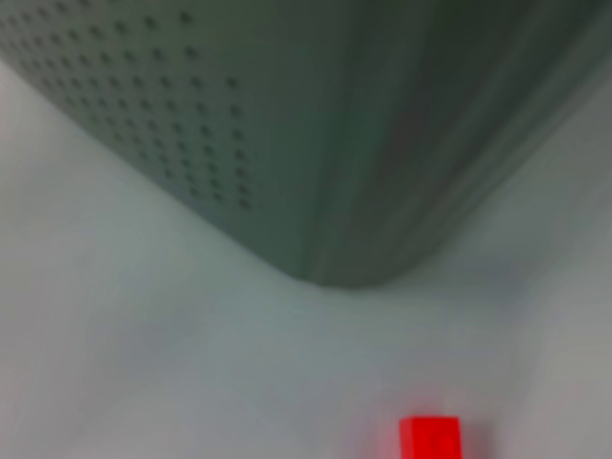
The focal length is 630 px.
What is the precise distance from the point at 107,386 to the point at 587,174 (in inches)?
7.93

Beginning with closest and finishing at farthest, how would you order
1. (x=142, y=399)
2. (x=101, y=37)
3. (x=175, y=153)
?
(x=101, y=37), (x=175, y=153), (x=142, y=399)

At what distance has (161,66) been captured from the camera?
142 millimetres

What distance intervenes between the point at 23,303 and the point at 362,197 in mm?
148

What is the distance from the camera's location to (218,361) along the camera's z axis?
0.739ft

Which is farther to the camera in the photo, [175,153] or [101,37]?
[175,153]

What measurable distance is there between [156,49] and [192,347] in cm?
12.1

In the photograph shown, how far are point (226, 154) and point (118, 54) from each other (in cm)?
3.5

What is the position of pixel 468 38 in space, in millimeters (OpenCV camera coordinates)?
(22, -26, 88)

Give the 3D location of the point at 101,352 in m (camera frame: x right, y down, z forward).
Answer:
(-0.072, 0.043, 0.224)

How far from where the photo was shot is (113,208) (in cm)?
24.2

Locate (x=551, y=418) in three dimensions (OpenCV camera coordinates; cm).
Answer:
(8.7, 6.7, 22.6)

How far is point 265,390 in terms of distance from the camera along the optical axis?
0.223 meters

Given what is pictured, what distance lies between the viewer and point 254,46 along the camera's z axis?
109 mm

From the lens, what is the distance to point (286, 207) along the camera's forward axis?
0.165 meters

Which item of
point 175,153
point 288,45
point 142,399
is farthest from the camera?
point 142,399

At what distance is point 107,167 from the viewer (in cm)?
24.7

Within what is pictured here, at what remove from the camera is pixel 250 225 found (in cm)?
20.3

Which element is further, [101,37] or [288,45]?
[101,37]

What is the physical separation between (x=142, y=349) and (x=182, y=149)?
82 millimetres

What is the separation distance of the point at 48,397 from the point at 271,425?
0.250 feet

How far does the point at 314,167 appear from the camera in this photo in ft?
0.438
